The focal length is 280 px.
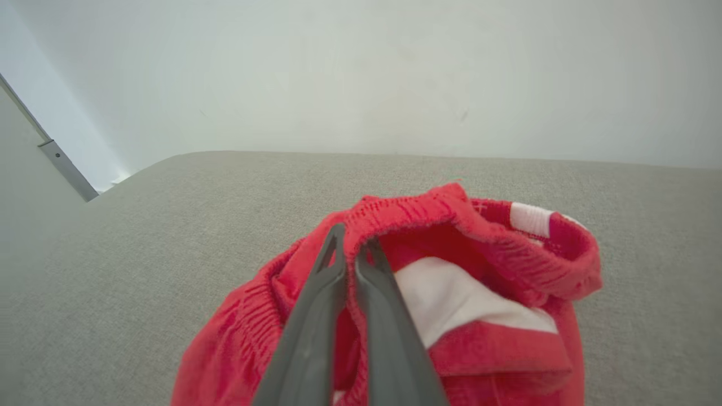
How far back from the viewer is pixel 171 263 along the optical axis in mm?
252

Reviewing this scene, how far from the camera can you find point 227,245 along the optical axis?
9.95 inches

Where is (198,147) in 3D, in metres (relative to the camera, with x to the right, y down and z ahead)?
(-0.444, -0.206, 0.748)

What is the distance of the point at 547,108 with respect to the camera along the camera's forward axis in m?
0.39

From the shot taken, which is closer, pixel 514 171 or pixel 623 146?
pixel 514 171

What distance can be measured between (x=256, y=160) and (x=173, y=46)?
403 millimetres

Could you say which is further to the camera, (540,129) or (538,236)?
(540,129)

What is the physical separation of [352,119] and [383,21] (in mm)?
163

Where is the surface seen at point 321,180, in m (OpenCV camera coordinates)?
(-0.047, -0.050, 0.325)

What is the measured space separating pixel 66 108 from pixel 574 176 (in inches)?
52.67

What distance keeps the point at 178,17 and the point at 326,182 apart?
0.54m

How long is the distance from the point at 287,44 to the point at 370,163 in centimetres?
31.3

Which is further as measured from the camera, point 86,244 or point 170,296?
point 86,244

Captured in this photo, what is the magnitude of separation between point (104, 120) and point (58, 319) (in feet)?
3.08

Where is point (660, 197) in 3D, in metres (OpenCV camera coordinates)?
(0.233, -0.019, 0.203)

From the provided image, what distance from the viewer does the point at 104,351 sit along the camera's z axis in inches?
7.55

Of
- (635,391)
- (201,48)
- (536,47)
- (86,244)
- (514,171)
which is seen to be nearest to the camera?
(635,391)

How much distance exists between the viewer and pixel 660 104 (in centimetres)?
33.9

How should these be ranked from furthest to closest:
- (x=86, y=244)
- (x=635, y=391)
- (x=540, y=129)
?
(x=540, y=129), (x=86, y=244), (x=635, y=391)

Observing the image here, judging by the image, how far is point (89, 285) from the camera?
0.847 feet

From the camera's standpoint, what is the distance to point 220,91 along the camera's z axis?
23.88 inches

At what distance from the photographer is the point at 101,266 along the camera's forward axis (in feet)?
0.91

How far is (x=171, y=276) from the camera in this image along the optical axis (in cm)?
23.6
